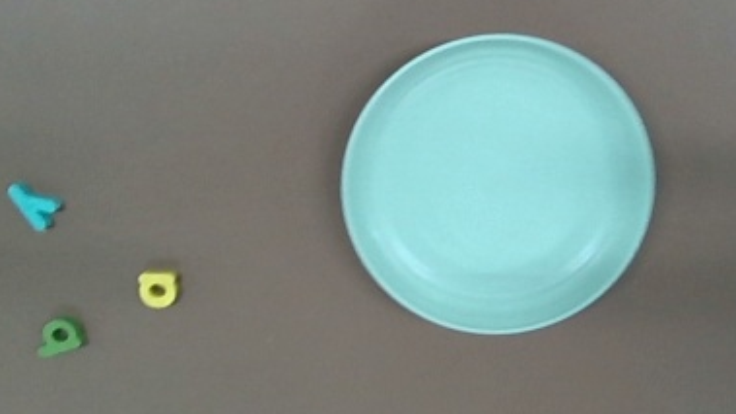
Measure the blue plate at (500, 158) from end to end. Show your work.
True size ≈ 19.8 cm
Edges: (342, 184), (653, 184)
Size in the image = 653 - 342 = 311 px
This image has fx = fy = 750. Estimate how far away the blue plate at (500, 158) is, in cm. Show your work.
Depth = focal length * true size / size in the image = 750 * 19.8 / 311 = 47.7 cm
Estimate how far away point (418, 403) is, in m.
0.545
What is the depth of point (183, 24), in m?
0.480
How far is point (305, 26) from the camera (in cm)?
48.0
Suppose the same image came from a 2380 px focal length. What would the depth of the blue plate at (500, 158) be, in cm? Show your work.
Depth = focal length * true size / size in the image = 2380 * 19.8 / 311 = 151.5 cm
